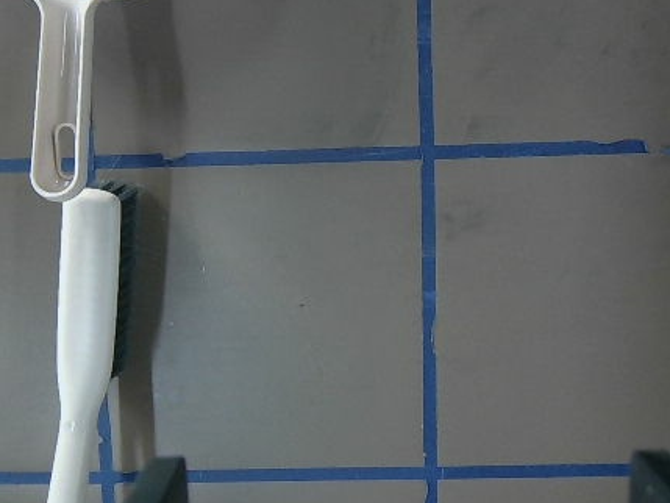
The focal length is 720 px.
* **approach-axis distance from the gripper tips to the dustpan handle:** 0.310 m
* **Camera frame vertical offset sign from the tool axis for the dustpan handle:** up
